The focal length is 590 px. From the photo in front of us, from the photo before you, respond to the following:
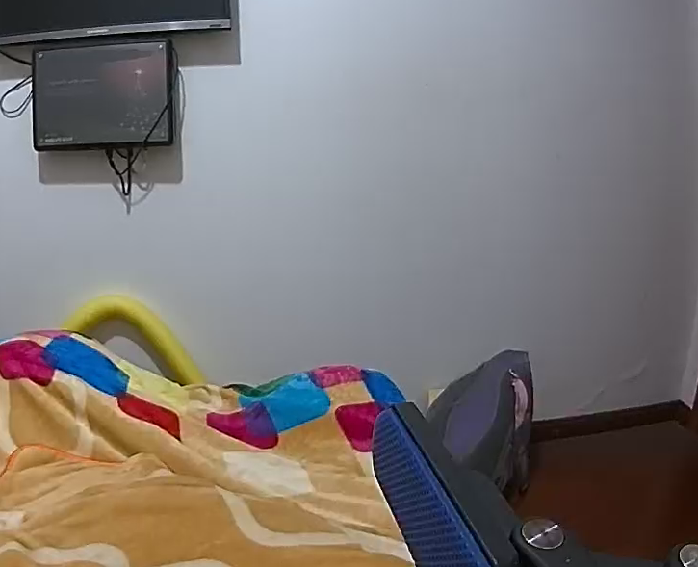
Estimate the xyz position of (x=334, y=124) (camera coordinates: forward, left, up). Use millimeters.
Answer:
(1634, 29, 440)

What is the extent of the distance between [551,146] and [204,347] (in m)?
1.233

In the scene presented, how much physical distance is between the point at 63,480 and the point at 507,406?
1.253m

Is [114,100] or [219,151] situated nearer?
[114,100]

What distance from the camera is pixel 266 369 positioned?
1752 mm

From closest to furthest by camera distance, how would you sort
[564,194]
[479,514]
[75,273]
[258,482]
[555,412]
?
[479,514]
[258,482]
[75,273]
[564,194]
[555,412]

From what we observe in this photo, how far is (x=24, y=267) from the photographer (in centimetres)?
155.3

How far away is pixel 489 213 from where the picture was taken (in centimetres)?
177.5

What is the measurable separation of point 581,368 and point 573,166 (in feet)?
2.213

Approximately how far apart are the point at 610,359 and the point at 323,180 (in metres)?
1.216

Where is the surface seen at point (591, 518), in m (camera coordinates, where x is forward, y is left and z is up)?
(1.558, -0.755, -0.667)

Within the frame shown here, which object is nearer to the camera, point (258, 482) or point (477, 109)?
point (258, 482)

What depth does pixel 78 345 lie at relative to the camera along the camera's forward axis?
94.0cm

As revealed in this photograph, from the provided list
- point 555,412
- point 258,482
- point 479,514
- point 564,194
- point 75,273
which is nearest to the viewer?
point 479,514

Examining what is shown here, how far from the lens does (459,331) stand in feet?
6.037

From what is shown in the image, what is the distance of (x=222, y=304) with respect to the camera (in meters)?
1.686

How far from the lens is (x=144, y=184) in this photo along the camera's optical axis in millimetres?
1572

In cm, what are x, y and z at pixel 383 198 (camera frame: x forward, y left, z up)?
(170.5, -10.4, 23.9)

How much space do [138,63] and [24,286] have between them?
743 millimetres

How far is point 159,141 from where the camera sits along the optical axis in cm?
149.1

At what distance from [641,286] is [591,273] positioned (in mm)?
246

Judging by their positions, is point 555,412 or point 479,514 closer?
point 479,514

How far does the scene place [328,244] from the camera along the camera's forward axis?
5.589 ft
